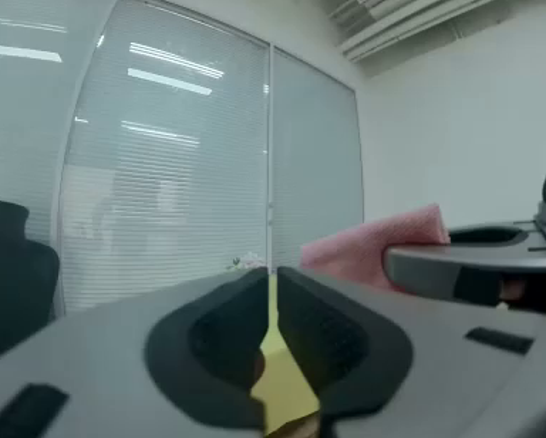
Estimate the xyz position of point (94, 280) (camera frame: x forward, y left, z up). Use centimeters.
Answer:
(81.7, 78.4, -32.0)

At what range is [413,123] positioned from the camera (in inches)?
60.45

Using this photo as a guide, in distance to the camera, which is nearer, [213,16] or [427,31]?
[213,16]

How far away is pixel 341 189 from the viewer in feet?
5.596

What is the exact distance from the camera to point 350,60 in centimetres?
172.0

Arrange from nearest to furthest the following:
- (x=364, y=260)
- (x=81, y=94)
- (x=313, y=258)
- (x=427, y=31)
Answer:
(x=364, y=260)
(x=313, y=258)
(x=81, y=94)
(x=427, y=31)

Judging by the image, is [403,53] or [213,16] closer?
[213,16]

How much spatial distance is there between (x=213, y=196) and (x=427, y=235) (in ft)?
3.560

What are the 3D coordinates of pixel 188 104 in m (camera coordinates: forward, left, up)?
(0.975, 0.457, 0.590)

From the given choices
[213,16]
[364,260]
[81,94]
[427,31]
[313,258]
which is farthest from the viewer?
[427,31]

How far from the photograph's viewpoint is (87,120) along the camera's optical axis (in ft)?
2.319

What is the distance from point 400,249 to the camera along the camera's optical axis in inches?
4.67

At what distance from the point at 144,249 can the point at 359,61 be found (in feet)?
8.430

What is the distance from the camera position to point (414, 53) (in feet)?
4.625

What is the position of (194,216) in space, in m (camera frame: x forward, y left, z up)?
(1.065, 0.399, 0.001)

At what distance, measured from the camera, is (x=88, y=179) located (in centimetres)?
75.8

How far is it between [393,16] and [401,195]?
154.9cm

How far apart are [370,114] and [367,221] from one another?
1043 millimetres

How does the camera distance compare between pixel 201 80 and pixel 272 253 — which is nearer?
pixel 201 80

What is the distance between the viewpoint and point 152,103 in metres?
0.870

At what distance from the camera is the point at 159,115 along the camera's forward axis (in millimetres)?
901

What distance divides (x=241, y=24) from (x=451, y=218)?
2.085 meters

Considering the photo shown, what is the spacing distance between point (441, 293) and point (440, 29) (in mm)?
2501
